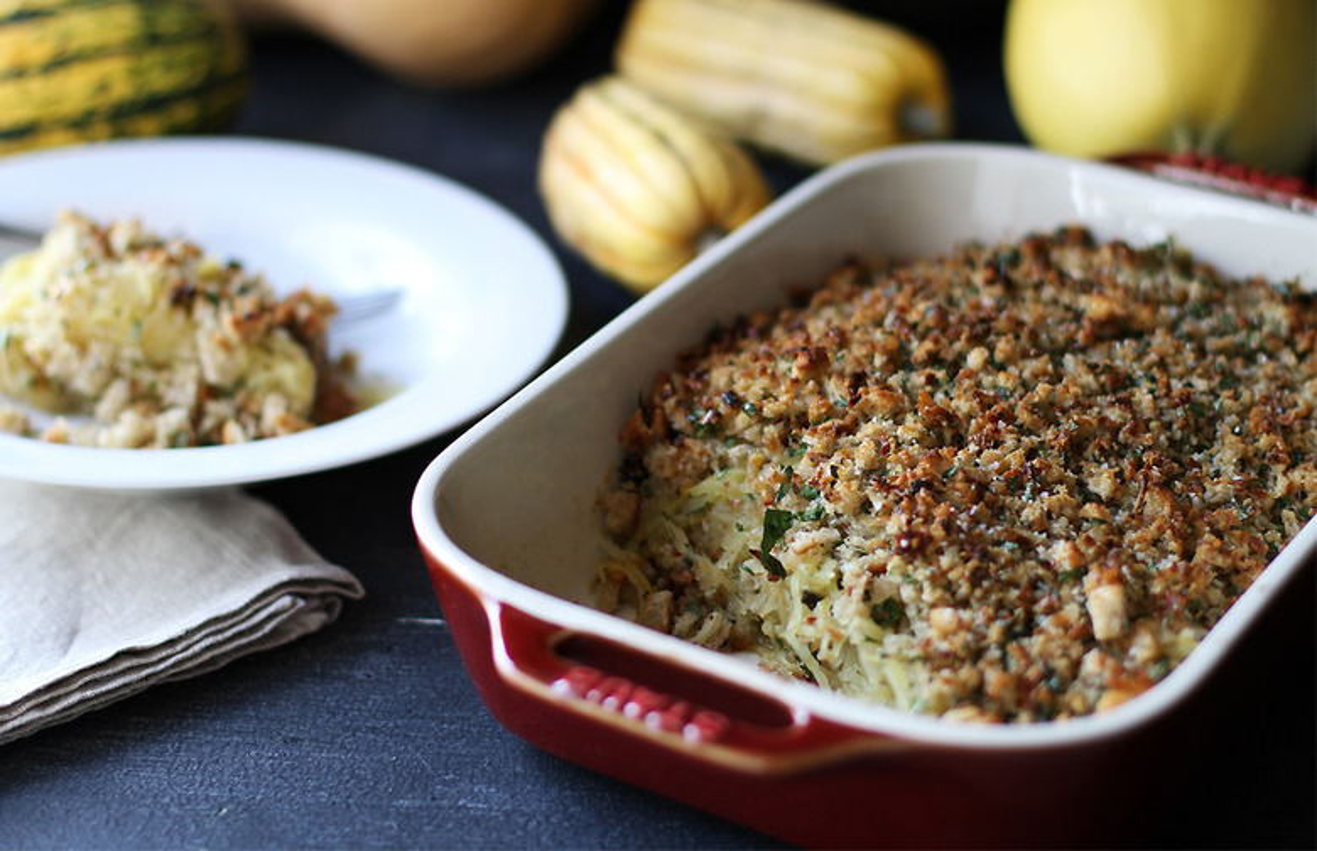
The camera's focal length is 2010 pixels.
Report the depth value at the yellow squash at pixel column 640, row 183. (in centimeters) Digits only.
93
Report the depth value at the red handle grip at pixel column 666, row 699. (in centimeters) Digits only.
60
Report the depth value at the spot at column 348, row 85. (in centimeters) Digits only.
124
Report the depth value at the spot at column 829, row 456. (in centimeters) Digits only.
71
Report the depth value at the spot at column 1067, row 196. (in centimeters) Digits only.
86
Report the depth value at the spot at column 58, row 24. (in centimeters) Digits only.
102
